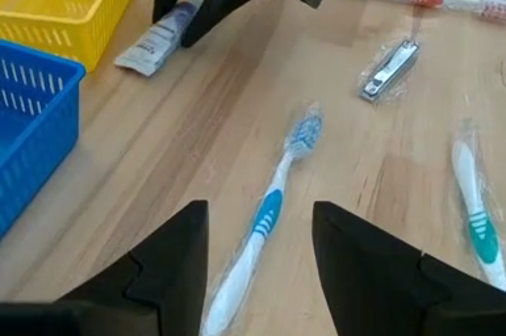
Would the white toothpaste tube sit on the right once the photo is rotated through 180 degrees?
Yes.
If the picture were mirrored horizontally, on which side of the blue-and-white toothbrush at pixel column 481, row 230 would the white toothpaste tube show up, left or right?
Right.
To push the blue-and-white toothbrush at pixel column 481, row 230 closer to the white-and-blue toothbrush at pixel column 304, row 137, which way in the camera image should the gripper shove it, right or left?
Left.
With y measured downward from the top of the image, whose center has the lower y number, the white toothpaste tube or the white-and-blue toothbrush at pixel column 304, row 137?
The white toothpaste tube.
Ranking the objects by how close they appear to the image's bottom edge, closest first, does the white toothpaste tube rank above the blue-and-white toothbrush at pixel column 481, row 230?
No.
